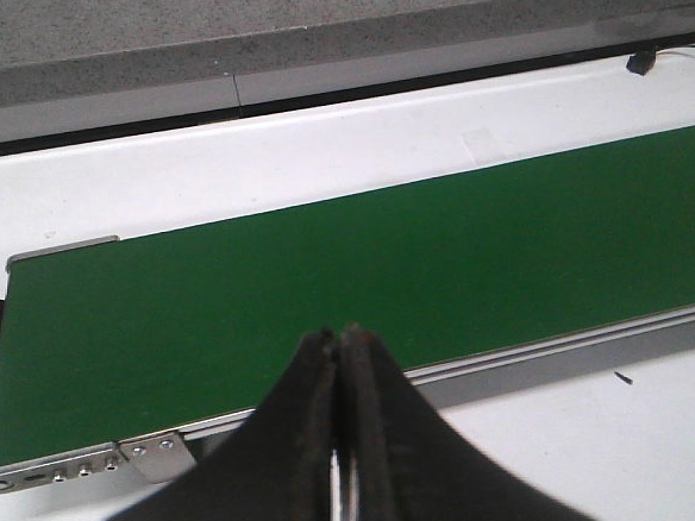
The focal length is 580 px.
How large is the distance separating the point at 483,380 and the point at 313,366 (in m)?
0.340

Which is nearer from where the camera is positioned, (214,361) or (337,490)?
(337,490)

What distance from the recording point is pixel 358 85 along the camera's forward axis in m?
0.601

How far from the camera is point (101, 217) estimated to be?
52.2 cm

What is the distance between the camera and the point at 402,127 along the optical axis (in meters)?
0.577

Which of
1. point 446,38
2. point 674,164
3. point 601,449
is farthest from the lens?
point 446,38

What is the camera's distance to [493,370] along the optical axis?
0.422 meters

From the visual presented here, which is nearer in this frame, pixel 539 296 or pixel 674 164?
pixel 539 296

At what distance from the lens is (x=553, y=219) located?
0.413m

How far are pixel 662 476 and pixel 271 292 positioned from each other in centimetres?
27.2

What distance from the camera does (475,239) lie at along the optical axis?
0.405 m

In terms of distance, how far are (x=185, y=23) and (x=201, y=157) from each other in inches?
4.84

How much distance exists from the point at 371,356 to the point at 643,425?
36.2 cm

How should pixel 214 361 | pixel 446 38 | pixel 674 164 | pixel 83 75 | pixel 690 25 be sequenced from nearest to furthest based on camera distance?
pixel 214 361, pixel 674 164, pixel 83 75, pixel 446 38, pixel 690 25

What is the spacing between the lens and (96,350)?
1.206 feet

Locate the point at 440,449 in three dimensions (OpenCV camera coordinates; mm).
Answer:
(12, 24, 75)

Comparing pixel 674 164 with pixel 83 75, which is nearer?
pixel 674 164

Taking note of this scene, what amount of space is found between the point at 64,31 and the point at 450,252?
0.408 m

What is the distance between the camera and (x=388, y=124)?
582mm

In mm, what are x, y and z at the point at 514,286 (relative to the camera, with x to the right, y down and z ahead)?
(108, 16, 382)

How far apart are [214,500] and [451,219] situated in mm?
368

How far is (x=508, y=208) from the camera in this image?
42.0 centimetres

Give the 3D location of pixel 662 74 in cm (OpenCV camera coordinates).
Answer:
(32.9, -19.5, 61.3)
